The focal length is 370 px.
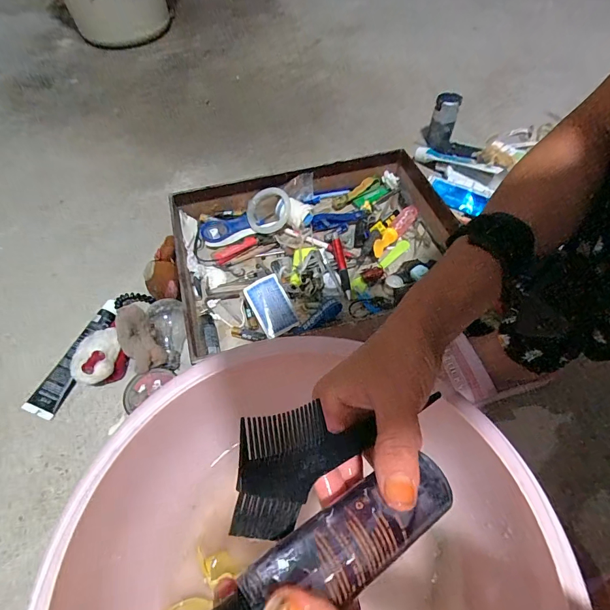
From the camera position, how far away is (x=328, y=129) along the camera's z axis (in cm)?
79.2

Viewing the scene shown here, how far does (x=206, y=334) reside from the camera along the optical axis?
0.500m

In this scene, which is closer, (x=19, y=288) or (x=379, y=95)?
(x=19, y=288)

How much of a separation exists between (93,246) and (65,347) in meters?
0.203

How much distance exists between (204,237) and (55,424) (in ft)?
1.147

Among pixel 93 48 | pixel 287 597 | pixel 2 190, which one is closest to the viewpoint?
pixel 287 597

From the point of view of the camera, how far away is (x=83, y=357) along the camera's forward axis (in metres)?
0.455

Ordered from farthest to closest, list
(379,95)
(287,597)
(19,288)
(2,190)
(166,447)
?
(379,95)
(2,190)
(19,288)
(166,447)
(287,597)

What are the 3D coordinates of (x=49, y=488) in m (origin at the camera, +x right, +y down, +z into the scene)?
(-0.294, 0.211, 0.426)

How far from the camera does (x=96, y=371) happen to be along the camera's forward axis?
0.449m

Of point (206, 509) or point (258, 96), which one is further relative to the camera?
point (258, 96)

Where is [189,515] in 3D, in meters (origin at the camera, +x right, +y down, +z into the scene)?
(-0.120, 0.218, 0.385)

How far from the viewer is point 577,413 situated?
18.24 inches

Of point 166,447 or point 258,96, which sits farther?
point 258,96

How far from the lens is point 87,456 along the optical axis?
0.446 metres

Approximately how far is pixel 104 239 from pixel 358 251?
0.440m

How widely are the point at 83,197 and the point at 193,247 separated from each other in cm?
27.7

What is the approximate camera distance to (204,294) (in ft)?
1.869

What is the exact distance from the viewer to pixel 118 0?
1.064 meters

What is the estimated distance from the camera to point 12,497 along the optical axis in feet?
1.385

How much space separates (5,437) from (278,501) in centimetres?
45.2

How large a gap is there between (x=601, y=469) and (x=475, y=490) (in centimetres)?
21.4

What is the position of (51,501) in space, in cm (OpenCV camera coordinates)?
(-28.6, 22.2, 41.9)
